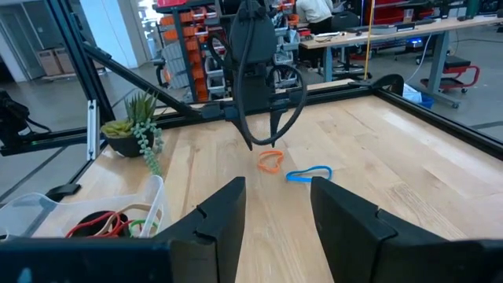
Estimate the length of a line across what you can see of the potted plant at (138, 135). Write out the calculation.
Real size ≈ 10.3 cm
Endpoints: (108, 140), (160, 132)
Size in the image = sqrt((160 - 108)^2 + (140 - 132)^2) = 53 px
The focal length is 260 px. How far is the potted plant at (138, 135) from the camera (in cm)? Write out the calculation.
Depth = focal length * real size / size in the image = 260 * 10.3 / 53 = 50.5 cm
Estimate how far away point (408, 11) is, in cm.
245.9
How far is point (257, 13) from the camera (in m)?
0.316
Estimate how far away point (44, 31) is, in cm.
483.9
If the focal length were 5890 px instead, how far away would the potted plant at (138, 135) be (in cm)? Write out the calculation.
Depth = focal length * real size / size in the image = 5890 * 10.3 / 53 = 1144.7 cm
